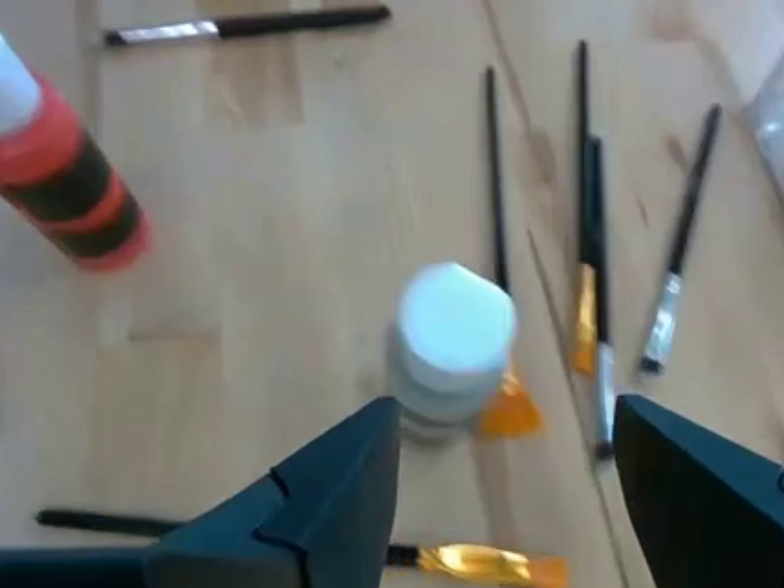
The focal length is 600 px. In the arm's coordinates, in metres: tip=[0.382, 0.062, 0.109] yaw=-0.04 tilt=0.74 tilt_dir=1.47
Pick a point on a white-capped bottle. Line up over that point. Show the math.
White-capped bottle: at (453, 348)
Going straight down, the gripper lands at: (474, 496)
Gap right in the image ≈ -0.012 m
Gap up in the image ≈ 0.023 m
Image right, in the arm's axes = (cos(yaw), sin(yaw)) = (cos(-0.04), sin(-0.04)) = (0.999, -0.040)
Image up, in the arm's axes = (-sin(yaw), cos(yaw)) = (0.040, 0.999)
Move = gap right * image right + gap up * image up = -0.012 * (0.999, -0.040) + 0.023 * (0.040, 0.999) = (-0.011, 0.023) m
Goal = tip + move = (0.382, 0.062) + (-0.011, 0.023) = (0.371, 0.085) m
Length of the move = sqrt((-0.011)^2 + 0.023^2) = 0.025 m
Lined up to begin with (within 0.02 m)? 0.025 >= 0.02, so no
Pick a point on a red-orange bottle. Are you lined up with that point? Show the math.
Red-orange bottle: at (39, 136)
Going straight down, the gripper lands at: (474, 496)
Gap right in the image ≈ -0.131 m
Gap up in the image ≈ 0.089 m
Image right, in the arm's axes = (cos(yaw), sin(yaw)) = (cos(-0.04), sin(-0.04)) = (0.999, -0.040)
Image up, in the arm's axes = (-sin(yaw), cos(yaw)) = (0.040, 0.999)
Move = gap right * image right + gap up * image up = -0.131 * (0.999, -0.040) + 0.089 * (0.040, 0.999) = (-0.127, 0.094) m
Goal = tip + move = (0.382, 0.062) + (-0.127, 0.094) = (0.255, 0.156) m
Length of the move = sqrt((-0.127)^2 + 0.094^2) = 0.158 m
Lined up (within 0.02 m)? 0.158 >= 0.02, so no
